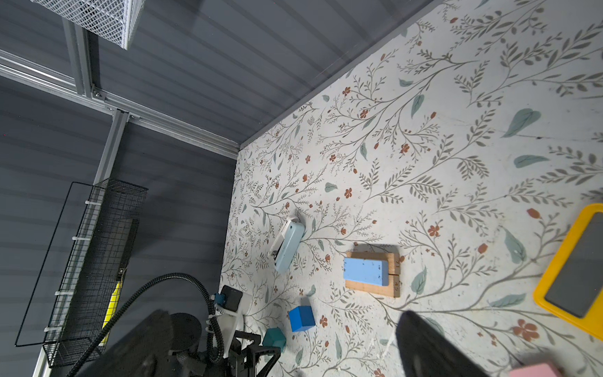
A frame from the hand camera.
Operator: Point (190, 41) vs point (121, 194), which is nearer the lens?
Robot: point (190, 41)
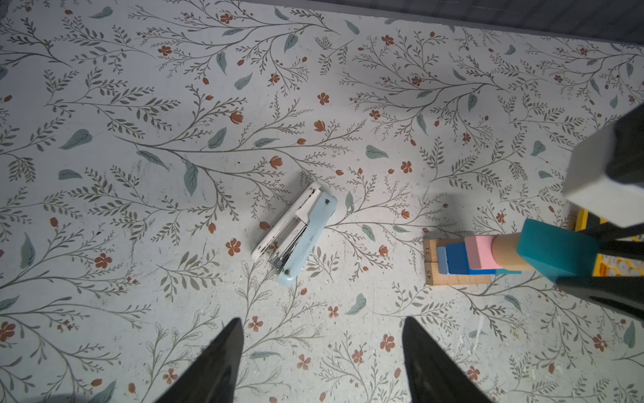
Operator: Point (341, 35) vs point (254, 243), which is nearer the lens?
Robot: point (254, 243)
